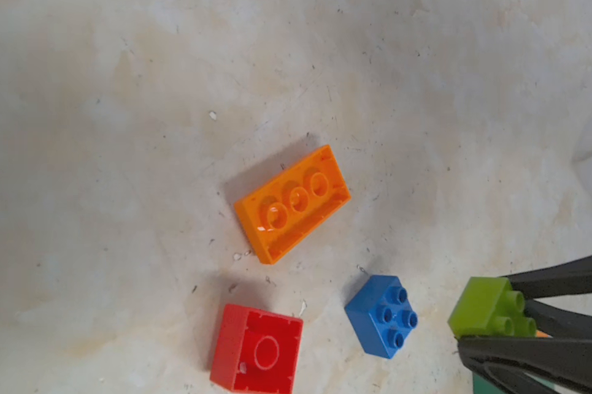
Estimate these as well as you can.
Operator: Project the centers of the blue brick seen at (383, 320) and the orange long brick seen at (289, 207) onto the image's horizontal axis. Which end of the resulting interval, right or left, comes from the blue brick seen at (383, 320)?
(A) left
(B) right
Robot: B
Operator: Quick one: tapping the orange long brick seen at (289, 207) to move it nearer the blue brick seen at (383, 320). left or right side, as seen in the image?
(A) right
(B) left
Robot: B
